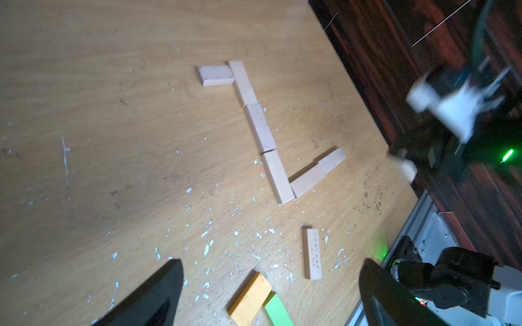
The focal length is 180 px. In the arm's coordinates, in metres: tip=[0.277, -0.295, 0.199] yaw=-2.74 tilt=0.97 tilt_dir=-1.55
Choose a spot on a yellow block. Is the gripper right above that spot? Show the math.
Yellow block: at (243, 310)
Where the gripper would land: (202, 256)
Offset right in the image ~ 0.058 m
Offset up in the image ~ -0.060 m
Image right, in the arm's axes = (cos(yaw), sin(yaw)) = (cos(-2.74), sin(-2.74)) = (-0.920, -0.391)
Image up, in the arm's axes = (-sin(yaw), cos(yaw)) = (0.391, -0.920)
Move = offset right * image right + offset up * image up = 0.058 * (-0.920, -0.391) + (-0.060) * (0.391, -0.920) = (-0.077, 0.033) m
New position = tip + move = (0.277, -0.295) + (-0.077, 0.033) = (0.200, -0.262) m
Distance to move = sqrt((-0.077)**2 + 0.033**2) = 0.084 m
Lined up (within 0.02 m)? 0.084 >= 0.02, so no
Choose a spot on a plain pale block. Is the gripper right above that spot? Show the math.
Plain pale block: at (265, 141)
Where the gripper would land: (202, 256)
Offset right in the image ~ 0.087 m
Offset up in the image ~ 0.178 m
Image right, in the arm's axes = (cos(yaw), sin(yaw)) = (cos(-2.74), sin(-2.74)) = (-0.920, -0.391)
Image up, in the arm's axes = (-sin(yaw), cos(yaw)) = (0.391, -0.920)
Move = offset right * image right + offset up * image up = 0.087 * (-0.920, -0.391) + 0.178 * (0.391, -0.920) = (-0.010, -0.198) m
New position = tip + move = (0.277, -0.295) + (-0.010, -0.198) = (0.267, -0.493) m
Distance to move = sqrt((-0.010)**2 + (-0.198)**2) = 0.198 m
Lined up (within 0.02 m)? 0.198 >= 0.02, so no
